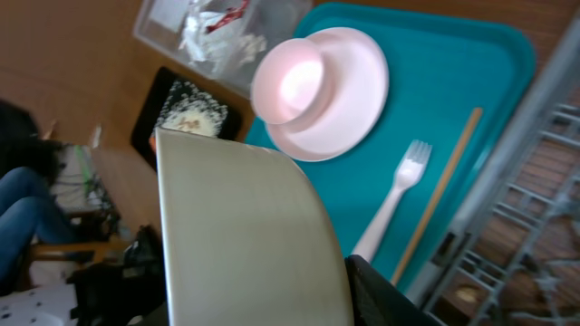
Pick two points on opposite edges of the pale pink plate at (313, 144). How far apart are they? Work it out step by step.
Actual size ≈ 17.9 cm
Edges: (305, 160), (363, 32)
Apparent size = √((363 - 305)² + (160 - 32)²) = 141 px
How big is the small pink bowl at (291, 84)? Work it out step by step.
Actual size ≈ 11.2 cm
Edges: (290, 40), (290, 121)
Apparent size = 121 - 40 = 81 px
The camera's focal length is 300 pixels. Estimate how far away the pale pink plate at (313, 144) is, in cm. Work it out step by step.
Distance from the camera = focal length × actual size / apparent size = 300 × 17.9 / 141 = 38.1 cm
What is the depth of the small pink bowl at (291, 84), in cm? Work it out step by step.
Distance from the camera = focal length × actual size / apparent size = 300 × 11.2 / 81 = 41.5 cm
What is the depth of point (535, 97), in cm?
19.5
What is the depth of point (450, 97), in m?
0.314
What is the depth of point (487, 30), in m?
0.296
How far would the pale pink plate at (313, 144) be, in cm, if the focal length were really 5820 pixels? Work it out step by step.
Distance from the camera = focal length × actual size / apparent size = 5820 × 17.9 / 141 = 738.9 cm
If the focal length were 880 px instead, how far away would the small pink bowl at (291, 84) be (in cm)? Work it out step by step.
Distance from the camera = focal length × actual size / apparent size = 880 × 11.2 / 81 = 121.7 cm
